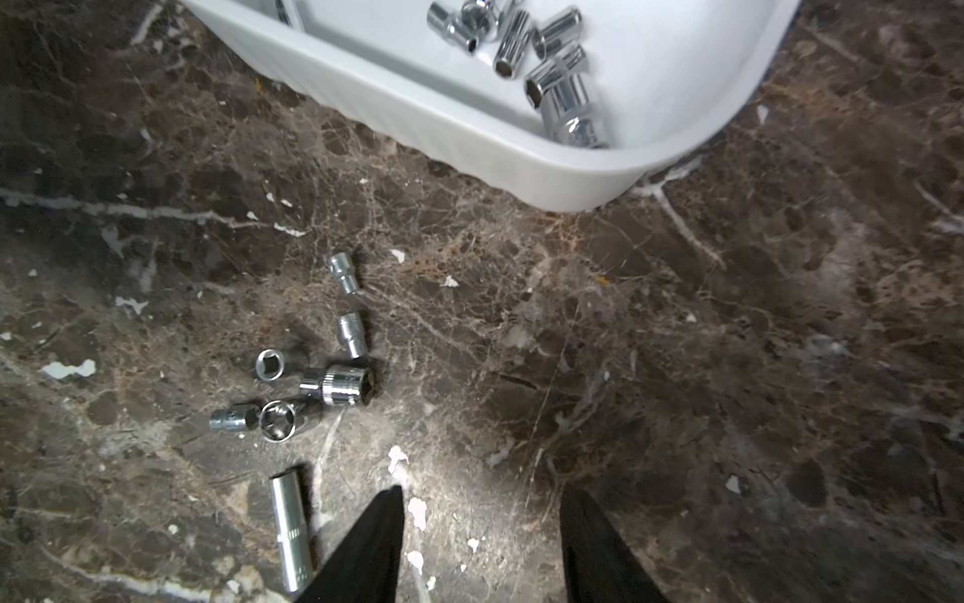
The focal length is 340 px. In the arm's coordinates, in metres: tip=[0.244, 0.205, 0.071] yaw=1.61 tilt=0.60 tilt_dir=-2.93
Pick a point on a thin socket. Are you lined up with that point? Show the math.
Thin socket: at (339, 265)
Spot straight below the gripper: (493, 446)
Offset right in the image ≈ -0.072 m
Offset up in the image ≈ 0.076 m
Image right, in the arm's axes = (cos(yaw), sin(yaw)) = (cos(1.61), sin(1.61)) = (-0.039, 0.999)
Image up, in the arm's axes = (-sin(yaw), cos(yaw)) = (-0.999, -0.039)
Move = offset right × image right + offset up × image up = -0.072 × (-0.039, 0.999) + 0.076 × (-0.999, -0.039) = (-0.073, -0.075) m
Goal = tip + move = (0.244, 0.205) + (-0.073, -0.075) = (0.171, 0.130) m
Distance to move = √((-0.073)² + (-0.075)²) = 0.105 m
Lined up (within 0.02 m)? 0.105 ≥ 0.02, so no
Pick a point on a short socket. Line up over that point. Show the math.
Short socket: at (570, 61)
Spot straight below the gripper: (493, 446)
Offset right in the image ≈ 0.034 m
Offset up in the image ≈ 0.160 m
Image right, in the arm's axes = (cos(yaw), sin(yaw)) = (cos(1.61), sin(1.61)) = (-0.039, 0.999)
Image up, in the arm's axes = (-sin(yaw), cos(yaw)) = (-0.999, -0.039)
Move = offset right × image right + offset up × image up = 0.034 × (-0.039, 0.999) + 0.160 × (-0.999, -0.039) = (-0.161, 0.028) m
Goal = tip + move = (0.244, 0.205) + (-0.161, 0.028) = (0.083, 0.233) m
Distance to move = √((-0.161)² + 0.028²) = 0.163 m
Lined up already (within 0.02 m)? 0.163 ≥ 0.02, so no
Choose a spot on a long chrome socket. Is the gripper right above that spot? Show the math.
Long chrome socket: at (560, 30)
Spot straight below the gripper: (493, 446)
Offset right in the image ≈ 0.031 m
Offset up in the image ≈ 0.176 m
Image right, in the arm's axes = (cos(yaw), sin(yaw)) = (cos(1.61), sin(1.61)) = (-0.039, 0.999)
Image up, in the arm's axes = (-sin(yaw), cos(yaw)) = (-0.999, -0.039)
Move = offset right × image right + offset up × image up = 0.031 × (-0.039, 0.999) + 0.176 × (-0.999, -0.039) = (-0.177, 0.024) m
Goal = tip + move = (0.244, 0.205) + (-0.177, 0.024) = (0.067, 0.229) m
Distance to move = √((-0.177)² + 0.024²) = 0.179 m
Lined up (within 0.02 m)? 0.179 ≥ 0.02, so no
